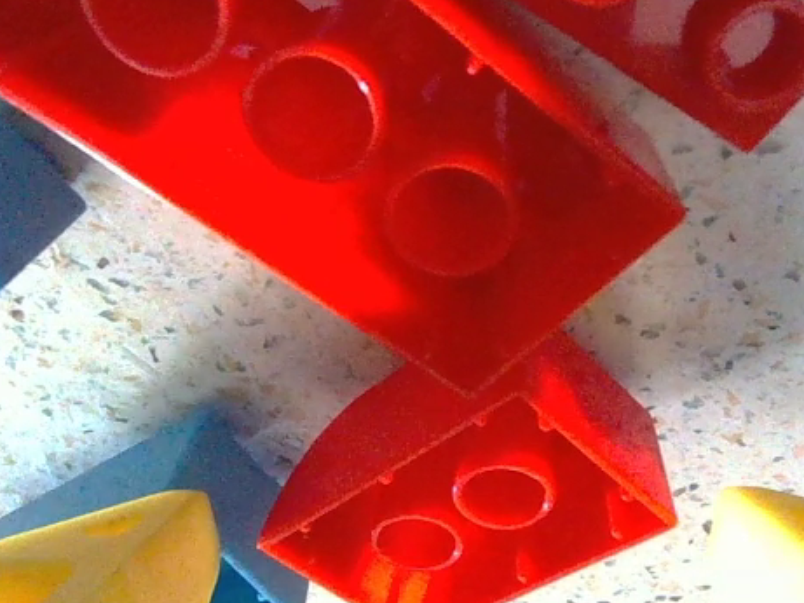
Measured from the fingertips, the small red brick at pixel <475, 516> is 4 mm away.
